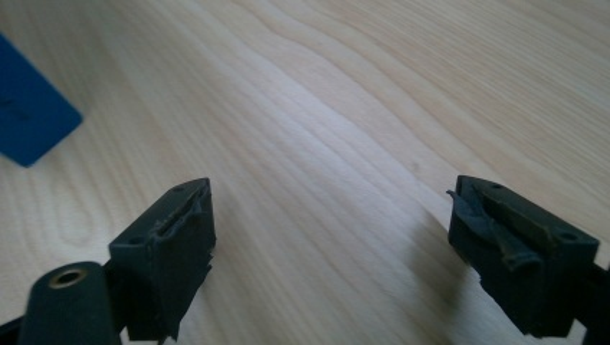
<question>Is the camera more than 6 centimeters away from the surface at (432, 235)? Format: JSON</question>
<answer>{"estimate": true}</answer>
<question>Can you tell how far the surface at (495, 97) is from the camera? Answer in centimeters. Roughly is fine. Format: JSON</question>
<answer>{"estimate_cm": 13}</answer>
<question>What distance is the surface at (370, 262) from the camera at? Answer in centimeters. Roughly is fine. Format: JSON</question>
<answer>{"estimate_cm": 10}</answer>
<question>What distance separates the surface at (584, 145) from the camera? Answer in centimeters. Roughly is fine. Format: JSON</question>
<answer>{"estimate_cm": 12}</answer>
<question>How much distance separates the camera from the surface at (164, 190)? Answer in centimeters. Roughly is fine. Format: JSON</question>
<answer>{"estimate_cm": 11}</answer>
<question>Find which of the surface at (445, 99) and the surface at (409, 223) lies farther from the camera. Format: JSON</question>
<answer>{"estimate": "surface at (445, 99)"}</answer>
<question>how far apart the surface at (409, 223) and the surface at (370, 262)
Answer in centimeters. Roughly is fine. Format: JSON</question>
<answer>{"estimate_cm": 2}</answer>
